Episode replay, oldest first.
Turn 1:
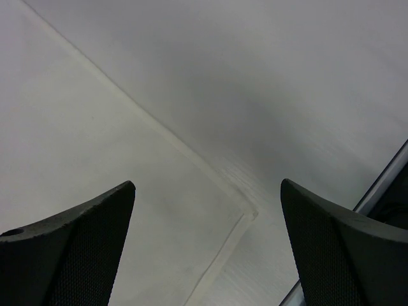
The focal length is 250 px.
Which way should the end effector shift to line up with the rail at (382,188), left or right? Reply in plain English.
Right, judging by the image.
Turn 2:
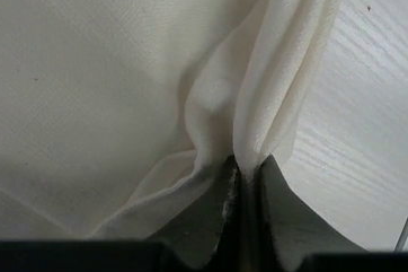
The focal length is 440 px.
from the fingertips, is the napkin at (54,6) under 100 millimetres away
Yes
